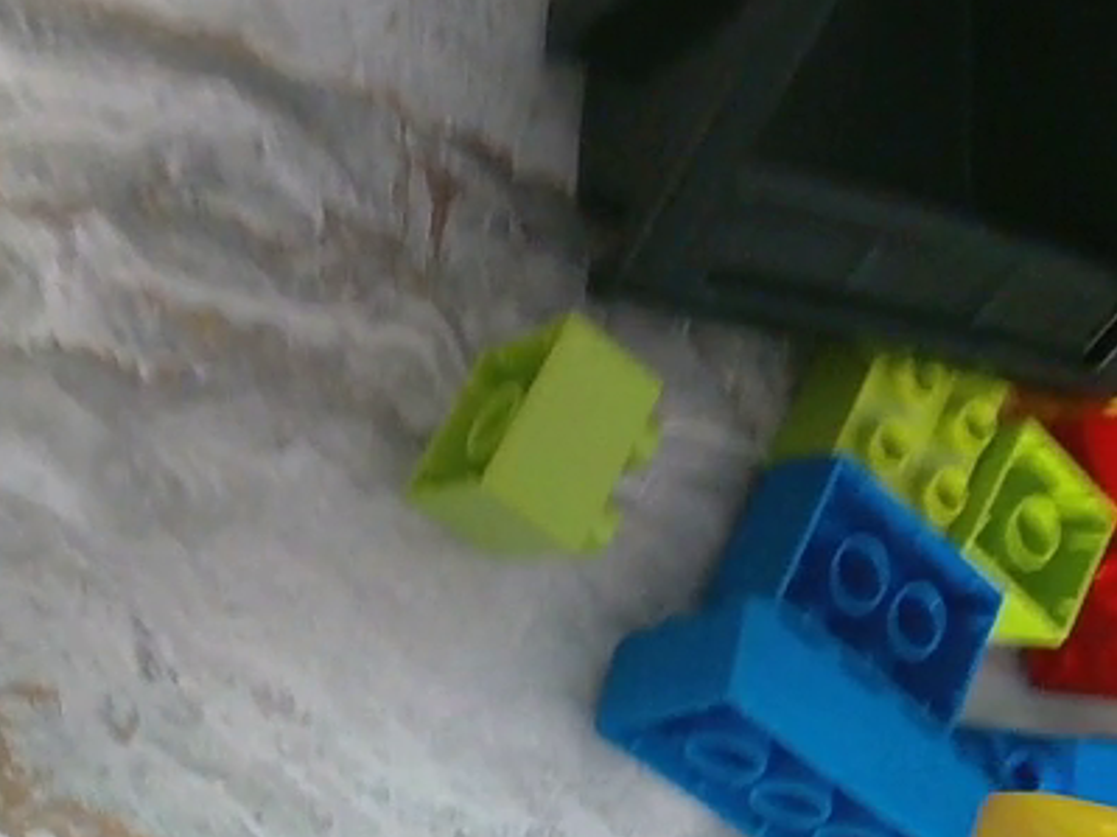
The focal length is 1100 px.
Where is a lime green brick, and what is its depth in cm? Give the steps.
Position in the image: (552, 421)
Edge pixels: (489, 546), (609, 337)
Apparent span = sqrt((609 - 489)**2 + (546 - 337)**2) = 241 px
Real span ~ 3.9 cm
Distance = focal length * real span / apparent span = 1100 * 3.9 / 241 = 17.8 cm
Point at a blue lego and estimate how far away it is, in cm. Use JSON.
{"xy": [732, 698], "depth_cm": 16.8}
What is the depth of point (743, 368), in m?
0.219
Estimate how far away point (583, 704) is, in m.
0.197
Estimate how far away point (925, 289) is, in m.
0.190
